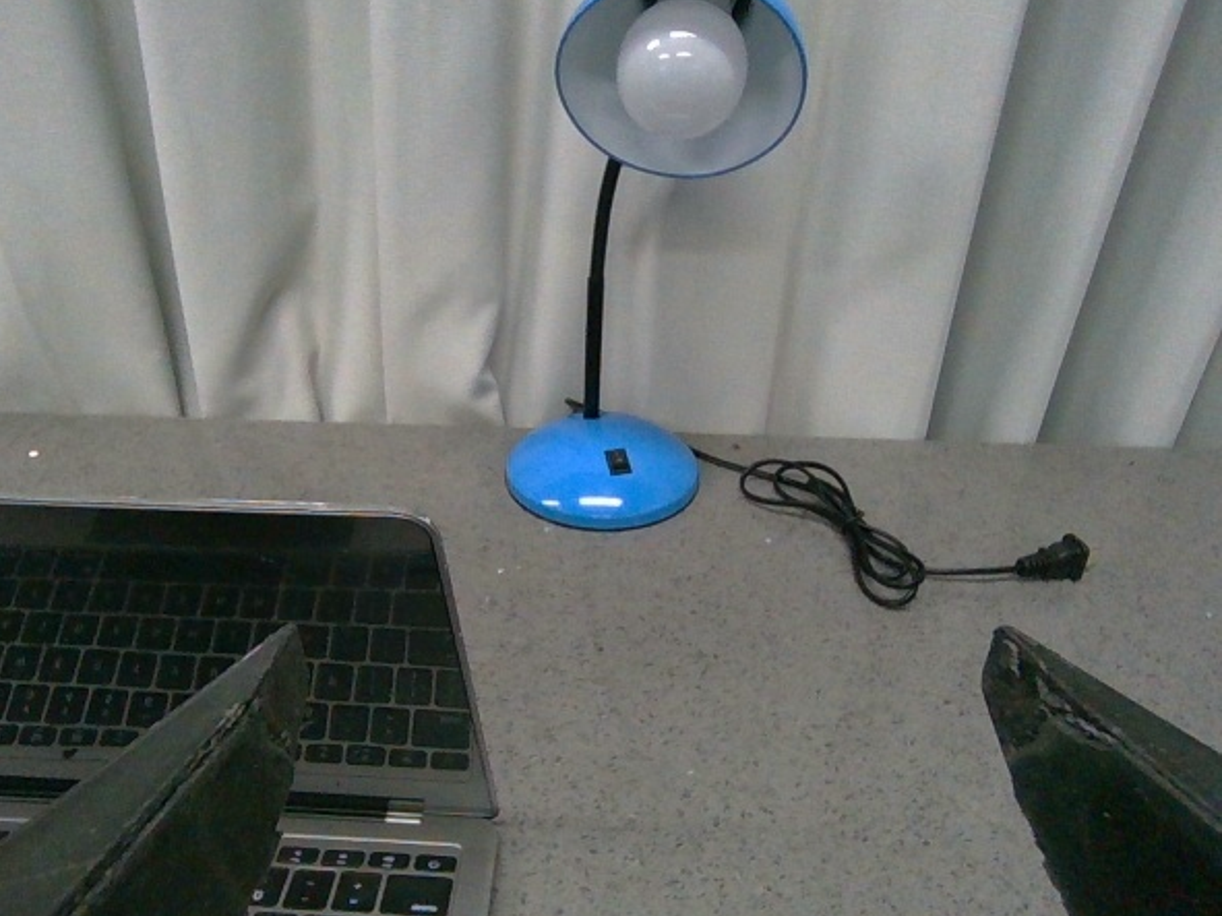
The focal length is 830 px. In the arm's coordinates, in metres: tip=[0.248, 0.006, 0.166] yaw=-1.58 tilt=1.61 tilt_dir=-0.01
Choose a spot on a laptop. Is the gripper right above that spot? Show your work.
Laptop: pixel (398, 840)
Going straight down, the gripper lands: below the image
Gap right in the image ≈ -0.083 m
Gap up in the image ≈ 0.156 m
Image right, in the arm's axes = (cos(yaw), sin(yaw)) = (cos(-1.58), sin(-1.58)) = (-0.009, -1.000)
Image up, in the arm's axes = (-sin(yaw), cos(yaw)) = (1.000, -0.009)
Move = gap right × image right + gap up × image up = -0.083 × (-0.009, -1.000) + 0.156 × (1.000, -0.009) = (0.157, 0.082) m
New position = tip + move = (0.248, 0.006) + (0.157, 0.082) = (0.405, 0.088) m
Length of the move = √(0.157² + 0.082²) = 0.177 m
Lined up (within 0.02 m)? 0.177 ≥ 0.02, so no
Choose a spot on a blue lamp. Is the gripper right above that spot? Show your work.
Blue lamp: pixel (681, 65)
Going straight down, the gripper lands: below the image
Gap right in the image ≈ 0.044 m
Gap up in the image ≈ 0.324 m
Image right, in the arm's axes = (cos(yaw), sin(yaw)) = (cos(-1.58), sin(-1.58)) = (-0.009, -1.000)
Image up, in the arm's axes = (-sin(yaw), cos(yaw)) = (1.000, -0.009)
Move = gap right × image right + gap up × image up = 0.044 × (-0.009, -1.000) + 0.324 × (1.000, -0.009) = (0.324, -0.047) m
New position = tip + move = (0.248, 0.006) + (0.324, -0.047) = (0.572, -0.041) m
Length of the move = √(0.324² + (-0.047)²) = 0.327 m
Lined up (within 0.02 m)? 0.327 ≥ 0.02, so no
